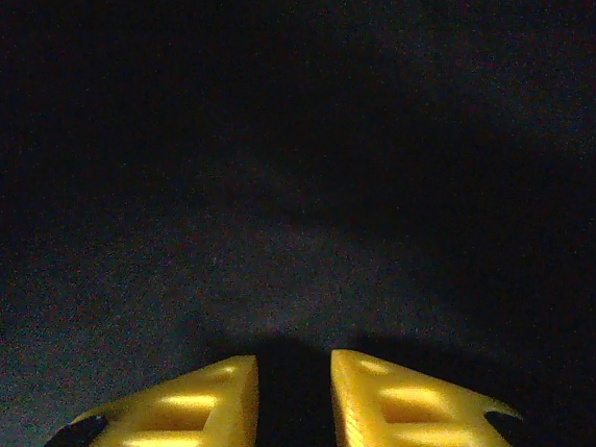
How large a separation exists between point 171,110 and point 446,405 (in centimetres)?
11.1

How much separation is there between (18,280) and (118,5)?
10.2 centimetres

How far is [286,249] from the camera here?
0.113 m

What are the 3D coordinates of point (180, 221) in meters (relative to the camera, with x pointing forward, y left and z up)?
(0.116, 0.034, 0.001)

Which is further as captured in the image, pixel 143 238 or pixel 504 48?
pixel 504 48

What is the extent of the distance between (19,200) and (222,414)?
9.5 cm

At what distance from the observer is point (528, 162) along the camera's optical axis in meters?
0.125

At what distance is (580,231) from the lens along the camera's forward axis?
0.117m

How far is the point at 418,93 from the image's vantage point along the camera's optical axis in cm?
13.4

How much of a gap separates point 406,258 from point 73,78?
12.2cm

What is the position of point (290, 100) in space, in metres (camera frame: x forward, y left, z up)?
(0.131, 0.003, 0.040)

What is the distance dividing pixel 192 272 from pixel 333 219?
42 mm

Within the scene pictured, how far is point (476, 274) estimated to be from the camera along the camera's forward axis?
11.2cm

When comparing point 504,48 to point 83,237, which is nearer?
point 83,237

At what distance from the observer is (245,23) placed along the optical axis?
14.3 cm

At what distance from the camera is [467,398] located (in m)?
0.069

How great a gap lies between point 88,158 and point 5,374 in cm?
6.3

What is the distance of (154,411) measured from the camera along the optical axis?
6.9 cm

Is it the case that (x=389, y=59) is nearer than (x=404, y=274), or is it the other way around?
(x=404, y=274)

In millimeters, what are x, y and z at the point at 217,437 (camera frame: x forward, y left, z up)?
(59, 12, -31)

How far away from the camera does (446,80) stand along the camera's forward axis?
136 millimetres
